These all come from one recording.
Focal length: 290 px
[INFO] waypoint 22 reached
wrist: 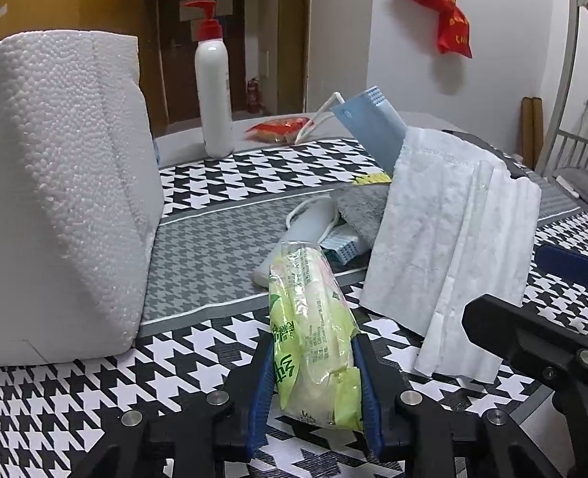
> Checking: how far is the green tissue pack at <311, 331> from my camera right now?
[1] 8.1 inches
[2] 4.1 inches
2
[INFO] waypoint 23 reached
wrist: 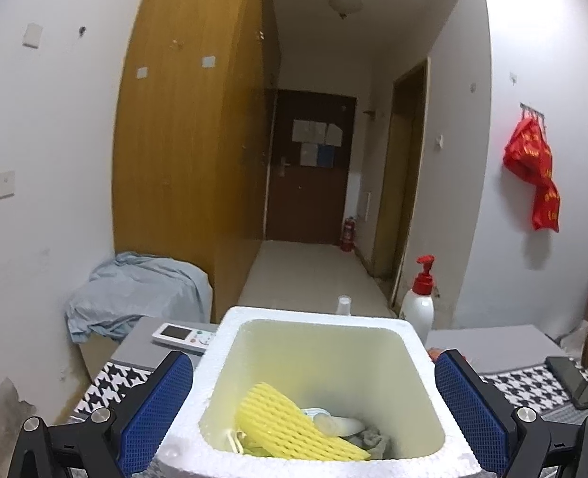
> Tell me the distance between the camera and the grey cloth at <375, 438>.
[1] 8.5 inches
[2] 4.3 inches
1
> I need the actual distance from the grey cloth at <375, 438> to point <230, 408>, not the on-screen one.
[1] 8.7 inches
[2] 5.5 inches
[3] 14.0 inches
2
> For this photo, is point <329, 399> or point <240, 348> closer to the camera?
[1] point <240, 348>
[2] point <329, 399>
1
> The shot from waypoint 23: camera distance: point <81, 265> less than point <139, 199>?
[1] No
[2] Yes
2
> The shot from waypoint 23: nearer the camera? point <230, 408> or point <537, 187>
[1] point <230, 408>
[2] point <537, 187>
1
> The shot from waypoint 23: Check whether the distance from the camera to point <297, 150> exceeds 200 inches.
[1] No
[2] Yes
1
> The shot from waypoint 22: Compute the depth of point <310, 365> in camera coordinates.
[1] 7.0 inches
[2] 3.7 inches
2
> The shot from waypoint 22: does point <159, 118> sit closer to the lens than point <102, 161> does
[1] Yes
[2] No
2
